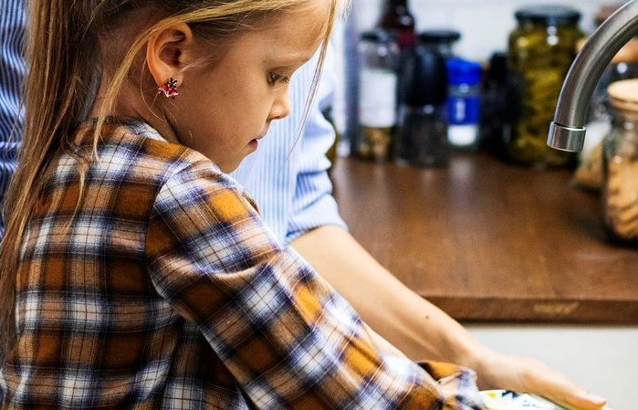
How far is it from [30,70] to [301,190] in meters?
0.47

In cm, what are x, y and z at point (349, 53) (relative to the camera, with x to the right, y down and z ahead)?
(5, -25, 244)

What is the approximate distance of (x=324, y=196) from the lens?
1.54m

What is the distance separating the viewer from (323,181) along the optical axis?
1546mm

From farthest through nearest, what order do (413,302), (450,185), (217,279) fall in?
(450,185) → (413,302) → (217,279)

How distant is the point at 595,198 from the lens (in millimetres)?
2248

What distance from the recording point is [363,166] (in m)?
2.38

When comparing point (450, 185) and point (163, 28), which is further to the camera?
point (450, 185)

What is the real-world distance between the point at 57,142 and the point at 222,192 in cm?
16

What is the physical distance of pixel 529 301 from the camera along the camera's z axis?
1.80 metres

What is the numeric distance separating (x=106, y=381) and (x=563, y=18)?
1.47 m

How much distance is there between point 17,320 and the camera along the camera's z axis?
1.05 metres

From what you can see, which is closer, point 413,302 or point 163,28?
point 163,28

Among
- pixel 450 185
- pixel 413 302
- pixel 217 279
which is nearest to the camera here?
pixel 217 279

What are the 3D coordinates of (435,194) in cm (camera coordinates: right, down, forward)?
(17, -2, 223)

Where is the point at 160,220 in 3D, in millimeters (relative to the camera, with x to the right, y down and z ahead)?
(-105, 10, 991)

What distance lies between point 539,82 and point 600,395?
0.65m

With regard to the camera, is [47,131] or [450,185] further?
[450,185]

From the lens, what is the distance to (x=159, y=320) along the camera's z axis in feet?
3.37

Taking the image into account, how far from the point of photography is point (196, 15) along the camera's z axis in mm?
1053

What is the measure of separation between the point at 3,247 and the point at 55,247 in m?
0.13

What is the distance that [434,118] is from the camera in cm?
236

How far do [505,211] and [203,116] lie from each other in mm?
1129
